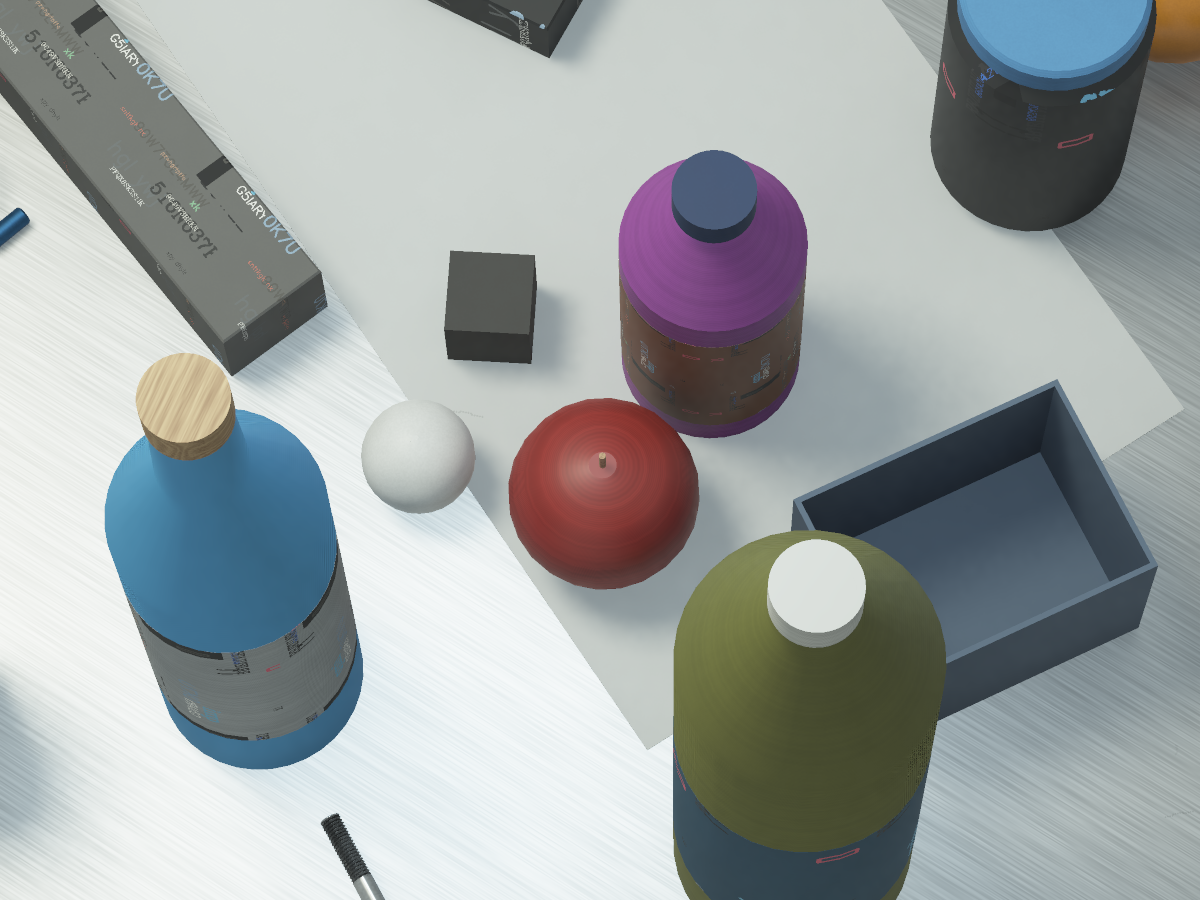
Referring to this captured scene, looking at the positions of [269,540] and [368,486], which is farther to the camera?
[368,486]

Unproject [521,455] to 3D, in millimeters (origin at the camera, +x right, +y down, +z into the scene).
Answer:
(-29, 2, 1738)

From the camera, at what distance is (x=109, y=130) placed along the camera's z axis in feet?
5.889

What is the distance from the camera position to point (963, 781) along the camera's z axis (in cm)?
174.5

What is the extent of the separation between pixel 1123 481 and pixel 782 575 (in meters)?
0.366

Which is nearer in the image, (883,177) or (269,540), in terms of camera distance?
(269,540)

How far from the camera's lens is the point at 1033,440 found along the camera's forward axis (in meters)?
1.765

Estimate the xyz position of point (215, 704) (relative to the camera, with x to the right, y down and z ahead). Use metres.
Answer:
(-0.136, 0.090, 1.671)

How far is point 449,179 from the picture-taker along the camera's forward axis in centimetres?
182.7

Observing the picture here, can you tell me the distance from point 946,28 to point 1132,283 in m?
0.150

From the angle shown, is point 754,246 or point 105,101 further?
point 105,101

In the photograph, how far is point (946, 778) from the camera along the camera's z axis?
5.726 feet

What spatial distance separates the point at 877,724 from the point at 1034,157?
325mm

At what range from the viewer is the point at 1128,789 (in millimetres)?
1743

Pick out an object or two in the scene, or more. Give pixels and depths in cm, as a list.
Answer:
- bottle (803, 721): 148.3 cm
- bolt (351, 858): 172.7 cm

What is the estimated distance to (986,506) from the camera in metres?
1.776

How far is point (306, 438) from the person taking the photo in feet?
5.882

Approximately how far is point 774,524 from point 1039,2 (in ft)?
0.748
